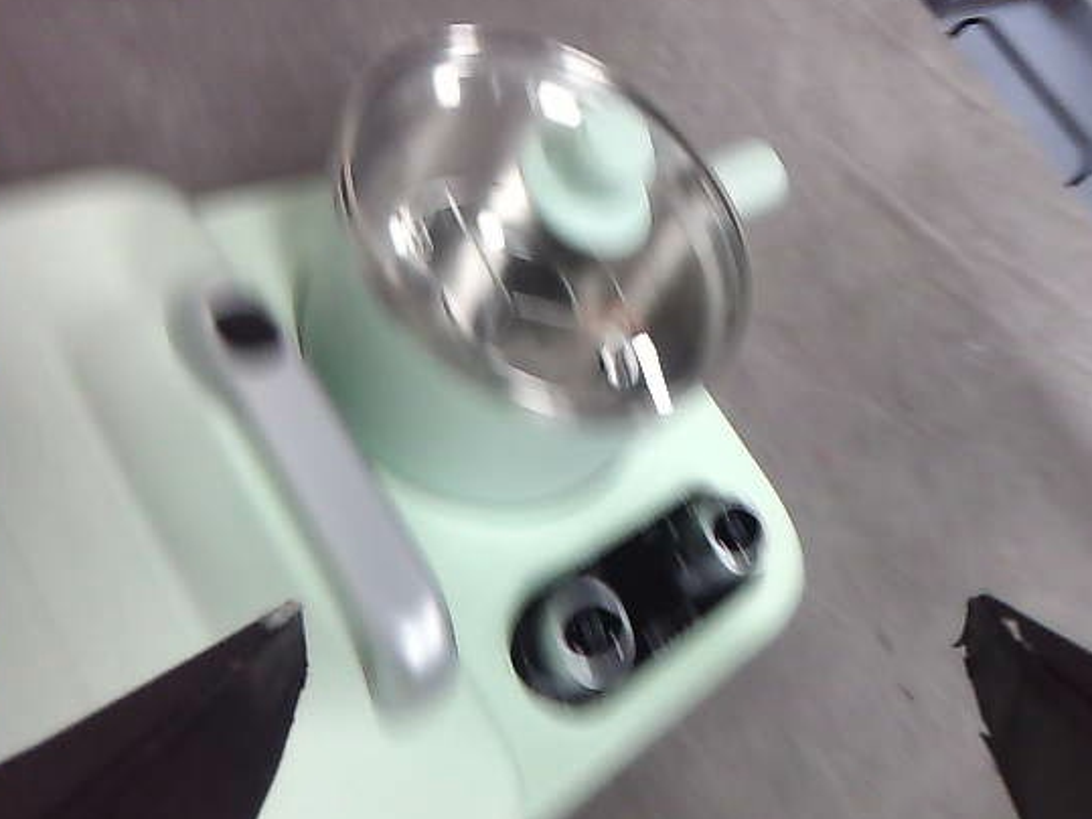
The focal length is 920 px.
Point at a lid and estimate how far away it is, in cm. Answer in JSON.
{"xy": [543, 230], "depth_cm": 31.2}
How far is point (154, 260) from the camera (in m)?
0.313
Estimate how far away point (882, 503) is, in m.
0.549
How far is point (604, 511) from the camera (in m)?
0.387
